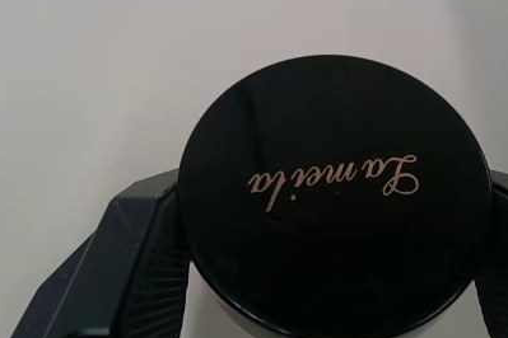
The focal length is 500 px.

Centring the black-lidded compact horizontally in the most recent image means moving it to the left.
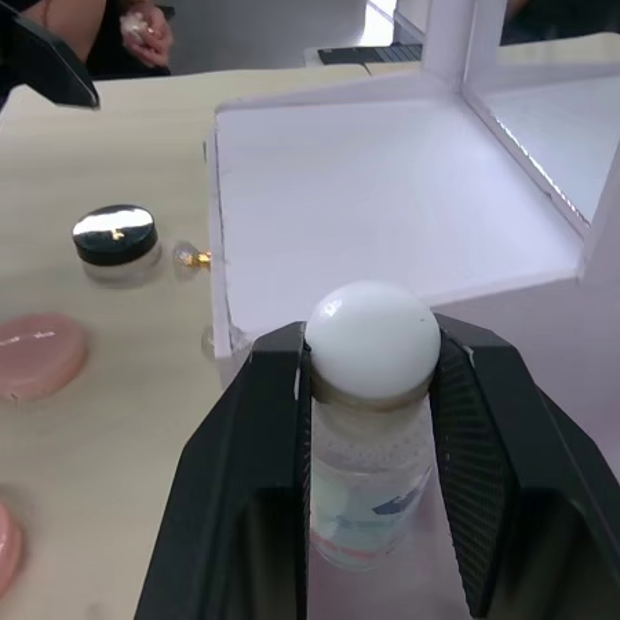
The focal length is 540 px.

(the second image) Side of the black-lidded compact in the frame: left.
